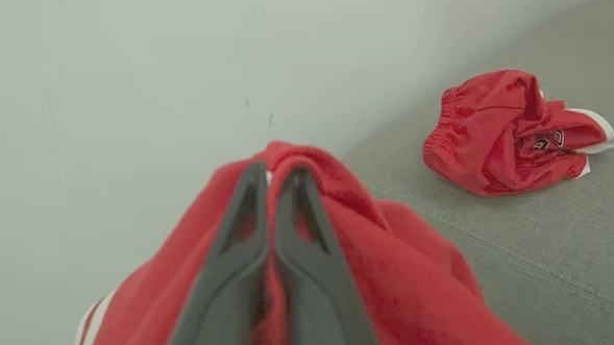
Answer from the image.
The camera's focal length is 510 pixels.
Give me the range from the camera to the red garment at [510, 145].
48.2 centimeters.
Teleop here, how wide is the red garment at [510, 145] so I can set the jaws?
15.1 centimeters.
